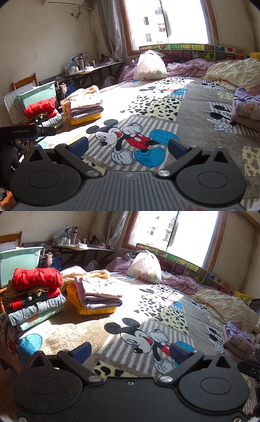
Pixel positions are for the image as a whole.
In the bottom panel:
The red knit sweater at (37, 279) is how far from the camera?
[A] 27.5 cm [B] 17.2 cm [C] 43.9 cm
A
Estimate the camera's range to the mint garment at (40, 319).
[A] 54.1 cm [B] 33.0 cm
B
Report the depth value at pixel (194, 281).
[A] 1313.9 cm [B] 310.7 cm [C] 638.9 cm [D] 151.1 cm
D
Report the depth value at the Mickey Mouse blanket at (146, 315).
[A] 39.8 cm [B] 59.8 cm [C] 17.6 cm [D] 26.5 cm
B
What is the Euclidean distance between the Mickey Mouse blanket at (146, 315) and the loose cream-yellow garment at (99, 273)?
[A] 10.2 cm [B] 5.8 cm [C] 18.2 cm [D] 32.4 cm
D
which of the loose cream-yellow garment at (99, 273) and pixel (198, 282) does the camera see from farther away
[A] the loose cream-yellow garment at (99, 273) [B] pixel (198, 282)
B
